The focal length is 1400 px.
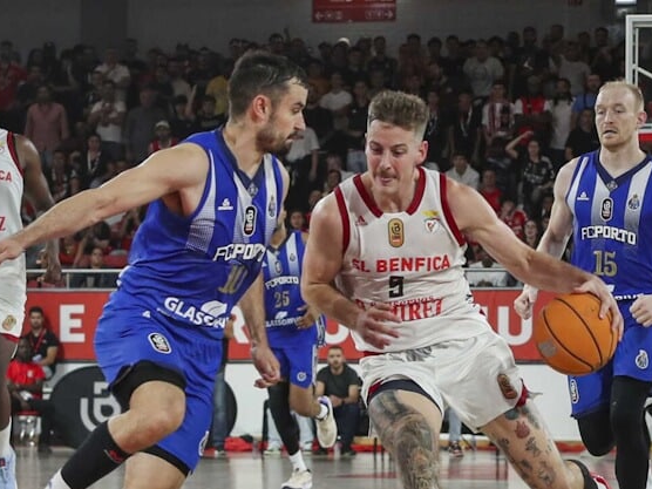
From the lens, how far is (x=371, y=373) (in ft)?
19.9

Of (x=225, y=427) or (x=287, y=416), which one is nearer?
(x=287, y=416)

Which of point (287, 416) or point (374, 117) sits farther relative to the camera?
point (287, 416)

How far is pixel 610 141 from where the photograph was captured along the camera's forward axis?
775 centimetres

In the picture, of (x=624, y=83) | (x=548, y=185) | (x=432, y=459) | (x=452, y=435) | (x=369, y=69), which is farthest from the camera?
(x=369, y=69)

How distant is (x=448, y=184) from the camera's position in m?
6.12

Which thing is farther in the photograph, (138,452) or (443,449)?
(443,449)

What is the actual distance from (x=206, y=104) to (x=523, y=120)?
457 centimetres

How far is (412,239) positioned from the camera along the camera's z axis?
5992 mm

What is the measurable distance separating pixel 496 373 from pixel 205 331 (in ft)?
4.06

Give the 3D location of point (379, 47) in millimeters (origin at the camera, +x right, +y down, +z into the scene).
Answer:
(815, -3012, 21450)

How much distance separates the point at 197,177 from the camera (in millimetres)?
5555

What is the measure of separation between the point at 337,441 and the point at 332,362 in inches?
41.1

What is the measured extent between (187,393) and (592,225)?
117 inches

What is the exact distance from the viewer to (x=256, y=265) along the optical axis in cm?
588

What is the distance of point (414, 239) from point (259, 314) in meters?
0.85

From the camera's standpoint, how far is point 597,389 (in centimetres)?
751

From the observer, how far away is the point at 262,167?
5851 mm

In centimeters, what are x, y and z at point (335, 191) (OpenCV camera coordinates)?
(4, -23, 613)

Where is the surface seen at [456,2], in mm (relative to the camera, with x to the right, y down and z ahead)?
(2183, -4035, 23471)

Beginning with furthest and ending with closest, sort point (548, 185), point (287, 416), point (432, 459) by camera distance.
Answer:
point (548, 185) > point (287, 416) > point (432, 459)

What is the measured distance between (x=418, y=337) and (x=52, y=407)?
33.0ft

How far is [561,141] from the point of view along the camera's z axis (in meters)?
19.2
